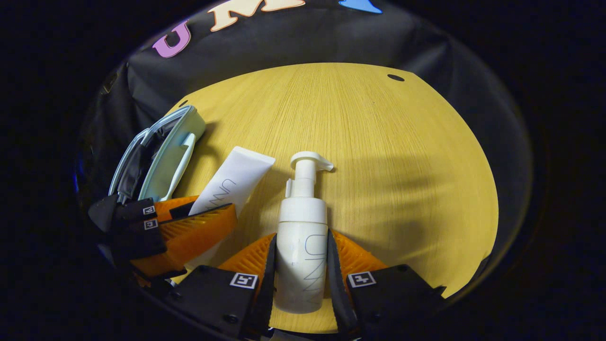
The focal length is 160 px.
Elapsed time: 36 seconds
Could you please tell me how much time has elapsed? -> 36 seconds
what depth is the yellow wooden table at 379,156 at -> 7.3 inches
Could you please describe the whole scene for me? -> A wide-angle camera looks down at a wooden tabletop with toiletry-style containers and a pale blue-green item on it. Black and orange gripper parts reach in from the bottom, and dark fabric with colourful letters hangs behind the table.
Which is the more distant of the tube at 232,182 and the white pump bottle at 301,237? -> the tube
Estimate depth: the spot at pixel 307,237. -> 4.4 inches
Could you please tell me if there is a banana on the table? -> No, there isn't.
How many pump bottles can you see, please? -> There is one pump bottle.
